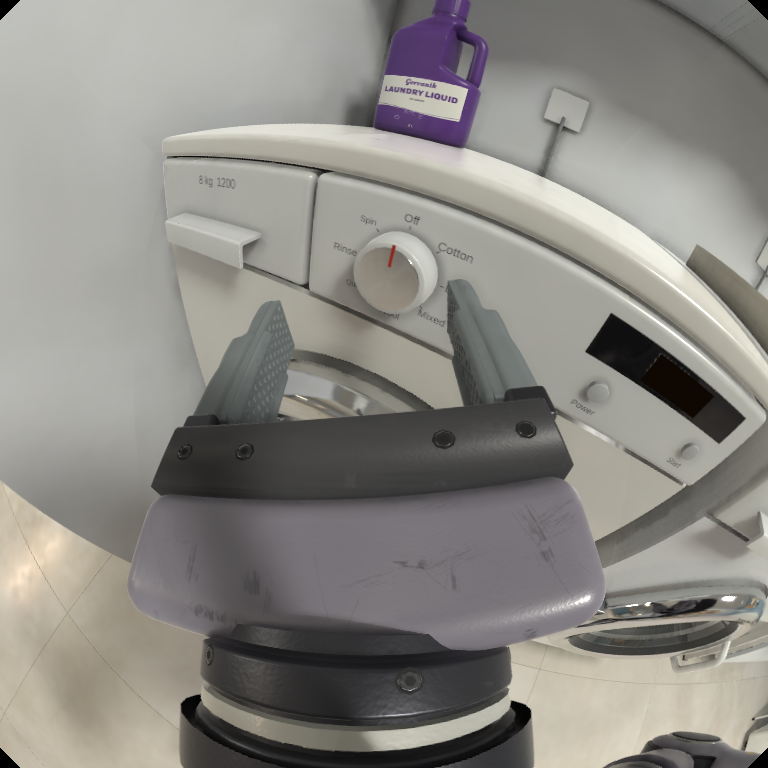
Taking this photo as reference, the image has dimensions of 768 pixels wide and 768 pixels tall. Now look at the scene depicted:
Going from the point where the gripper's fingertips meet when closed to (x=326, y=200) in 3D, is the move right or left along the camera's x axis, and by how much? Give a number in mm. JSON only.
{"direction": "left", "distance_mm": 30}

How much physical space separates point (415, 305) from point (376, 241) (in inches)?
1.78

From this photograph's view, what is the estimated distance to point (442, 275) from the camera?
0.619 feet

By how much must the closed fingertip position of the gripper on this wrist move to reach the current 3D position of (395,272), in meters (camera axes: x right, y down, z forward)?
(0.016, -0.032, 0.030)

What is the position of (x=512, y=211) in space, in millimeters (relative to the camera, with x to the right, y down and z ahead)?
(70, -94, 146)

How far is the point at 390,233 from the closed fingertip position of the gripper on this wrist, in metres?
0.066

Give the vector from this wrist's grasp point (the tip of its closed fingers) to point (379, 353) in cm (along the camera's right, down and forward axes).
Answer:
(0.5, 0.9, 11.0)

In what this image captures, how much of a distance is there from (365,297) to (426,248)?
5.1 centimetres

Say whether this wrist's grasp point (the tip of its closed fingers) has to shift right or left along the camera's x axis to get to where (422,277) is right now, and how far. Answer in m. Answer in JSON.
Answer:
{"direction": "right", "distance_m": 0.031}

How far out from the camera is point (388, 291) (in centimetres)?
19.0

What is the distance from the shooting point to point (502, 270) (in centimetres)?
16.9

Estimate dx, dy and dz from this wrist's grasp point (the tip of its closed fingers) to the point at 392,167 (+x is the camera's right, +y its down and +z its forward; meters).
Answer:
(0.014, -0.094, 0.009)

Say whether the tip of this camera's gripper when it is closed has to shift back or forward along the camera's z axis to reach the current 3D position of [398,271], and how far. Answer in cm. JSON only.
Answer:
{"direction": "forward", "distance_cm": 2.8}

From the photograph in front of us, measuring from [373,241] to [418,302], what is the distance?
0.046 meters

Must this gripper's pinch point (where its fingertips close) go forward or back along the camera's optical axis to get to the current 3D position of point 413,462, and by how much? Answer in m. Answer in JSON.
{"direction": "back", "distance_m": 0.090}

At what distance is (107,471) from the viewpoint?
0.391m

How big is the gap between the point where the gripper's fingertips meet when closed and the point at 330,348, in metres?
0.139

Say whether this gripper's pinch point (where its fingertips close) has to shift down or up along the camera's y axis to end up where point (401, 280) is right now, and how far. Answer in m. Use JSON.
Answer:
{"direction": "up", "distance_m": 0.027}

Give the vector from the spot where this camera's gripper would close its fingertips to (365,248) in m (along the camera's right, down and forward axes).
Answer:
(-0.002, -0.047, 0.029)

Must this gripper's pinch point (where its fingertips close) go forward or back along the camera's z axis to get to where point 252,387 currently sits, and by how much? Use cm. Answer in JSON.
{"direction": "back", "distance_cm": 4.7}
